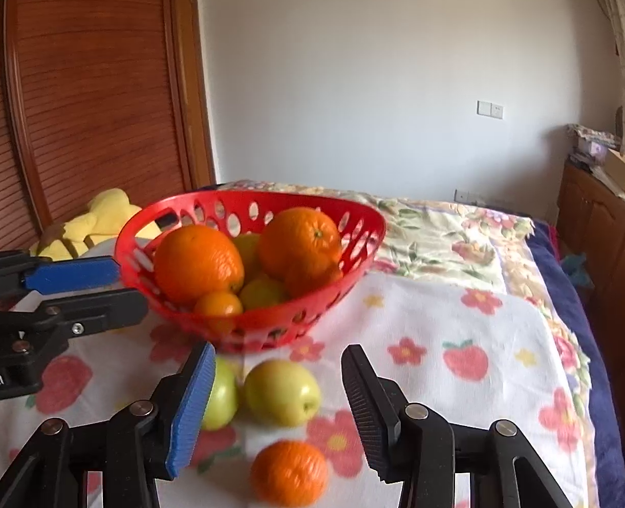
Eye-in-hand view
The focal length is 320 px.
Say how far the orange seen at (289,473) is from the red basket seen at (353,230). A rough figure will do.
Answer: approx. 23 cm
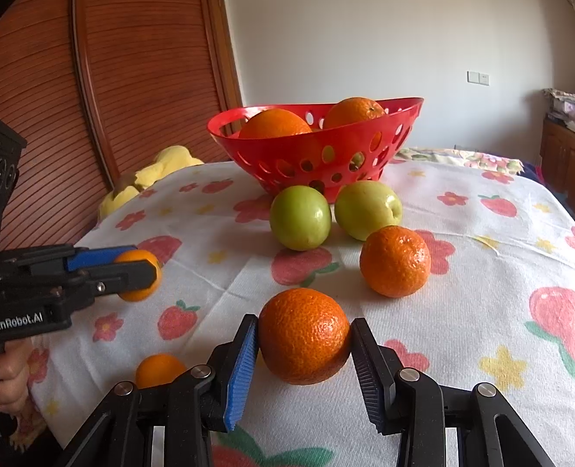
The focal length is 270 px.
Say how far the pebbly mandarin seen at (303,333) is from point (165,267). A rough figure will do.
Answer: approx. 18 cm
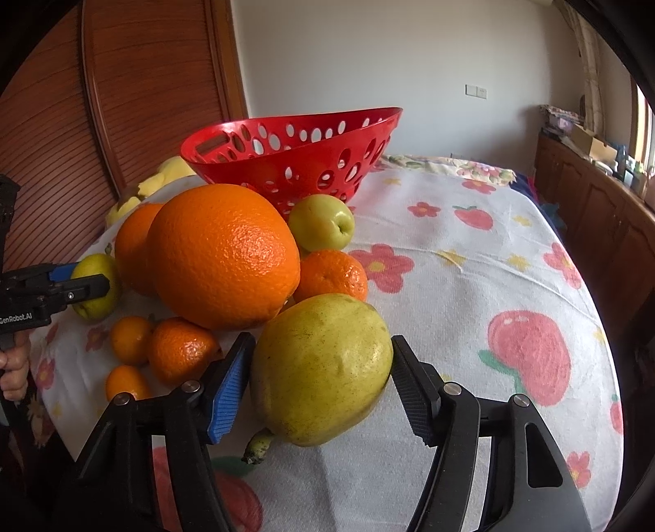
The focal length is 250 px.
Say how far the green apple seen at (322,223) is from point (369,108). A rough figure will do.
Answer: approx. 197 cm
